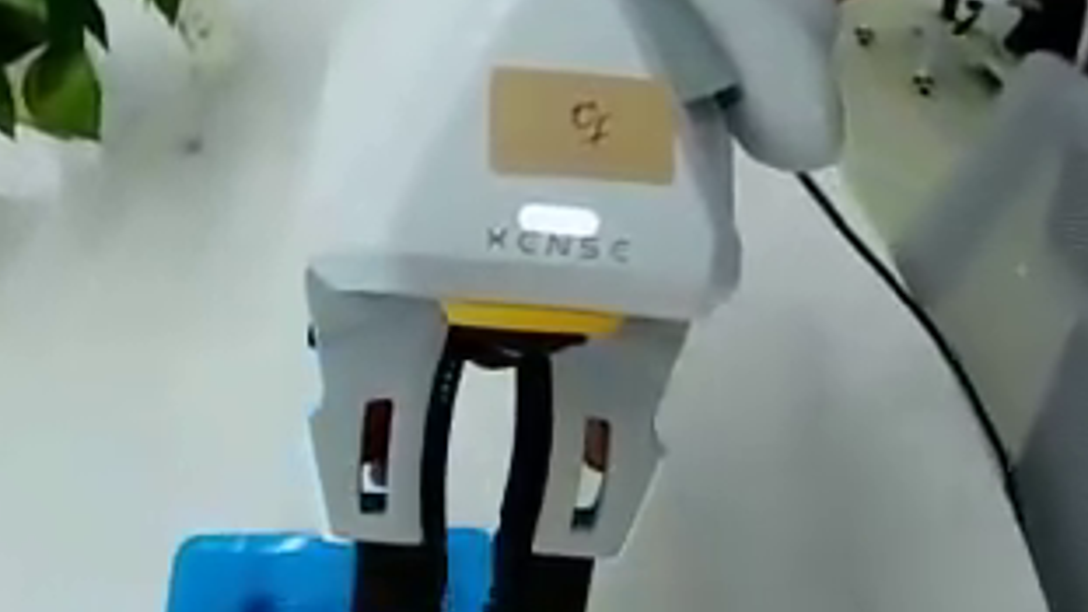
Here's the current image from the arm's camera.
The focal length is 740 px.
Before I go further, how long is the tan sticker @ (582, 127)? Answer in inches. 1.0 in, roughly.
How far off is the tan sticker @ (582, 127) from whoever took this picture? Answer in inches. I'd say 3.8 in.
